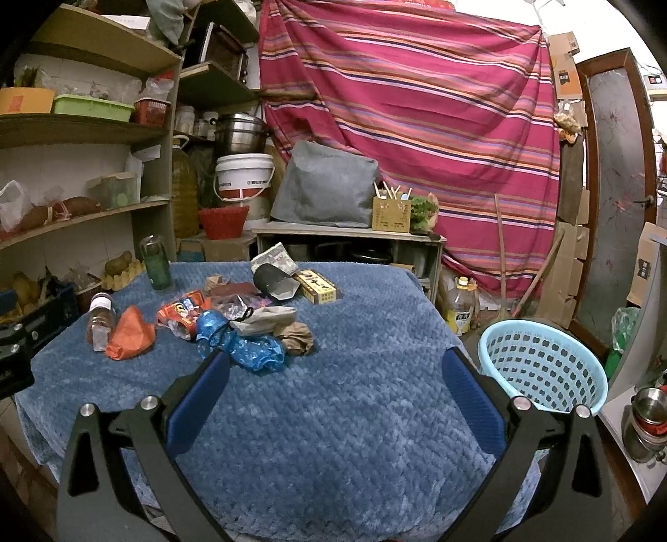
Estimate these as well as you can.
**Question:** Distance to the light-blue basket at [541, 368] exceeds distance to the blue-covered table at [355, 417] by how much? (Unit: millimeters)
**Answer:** ~134 mm

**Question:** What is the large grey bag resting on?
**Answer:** It is resting on a low shelf unit behind the table, next to a small container of sticks.

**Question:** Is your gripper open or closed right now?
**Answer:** The gripper is open.

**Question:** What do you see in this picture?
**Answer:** A cluttered room with a cloth-covered table holding packets and crumpled bags, shelves of containers on the left, a striped pink cloth hanging at the back and a plastic basket on the right.

